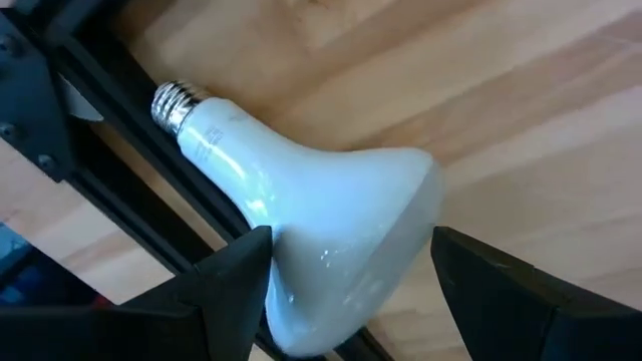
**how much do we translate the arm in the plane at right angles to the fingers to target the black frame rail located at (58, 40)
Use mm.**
left by 115, up by 65

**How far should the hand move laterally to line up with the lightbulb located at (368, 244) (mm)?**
right by 4

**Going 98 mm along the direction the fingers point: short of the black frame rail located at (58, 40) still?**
No.

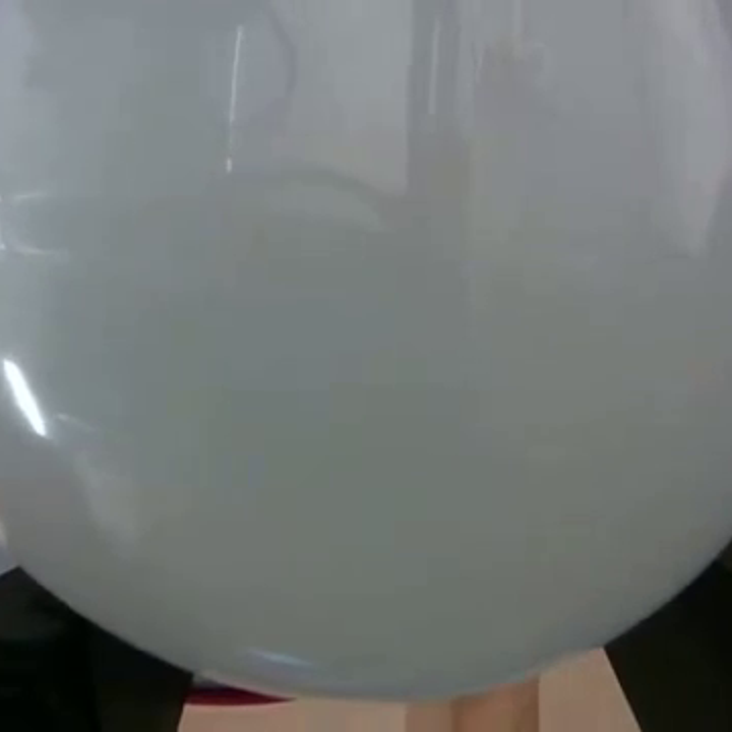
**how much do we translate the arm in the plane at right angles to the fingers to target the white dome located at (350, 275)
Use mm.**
left by 9, up by 44

